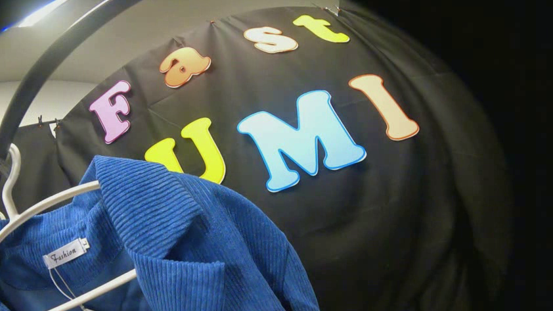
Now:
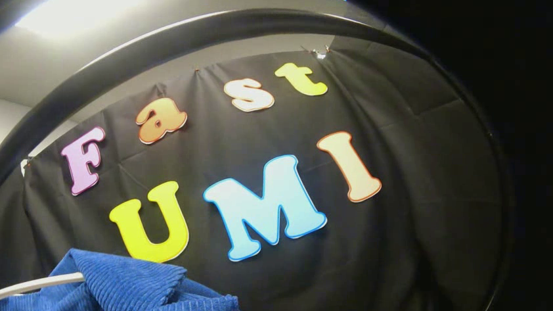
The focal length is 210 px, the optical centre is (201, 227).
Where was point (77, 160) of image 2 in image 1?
[107, 112]
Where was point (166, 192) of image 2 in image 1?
[199, 128]
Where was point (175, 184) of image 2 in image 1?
[207, 120]
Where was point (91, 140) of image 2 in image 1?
[117, 92]
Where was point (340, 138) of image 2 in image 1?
[371, 80]
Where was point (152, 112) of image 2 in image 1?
[175, 60]
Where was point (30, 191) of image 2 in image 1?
[63, 149]
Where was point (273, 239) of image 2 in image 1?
[312, 170]
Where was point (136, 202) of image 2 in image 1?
[170, 141]
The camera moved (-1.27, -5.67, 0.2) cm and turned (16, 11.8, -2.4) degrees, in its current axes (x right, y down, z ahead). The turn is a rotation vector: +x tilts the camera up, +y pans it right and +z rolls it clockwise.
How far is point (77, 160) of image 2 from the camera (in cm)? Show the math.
In image 1: (107, 112)
Lens distortion: too large to triangulate
Depth ≈ 84.1 cm
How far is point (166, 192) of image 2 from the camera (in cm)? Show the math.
In image 1: (199, 128)
Lens distortion: too large to triangulate
Depth ≈ 75.6 cm
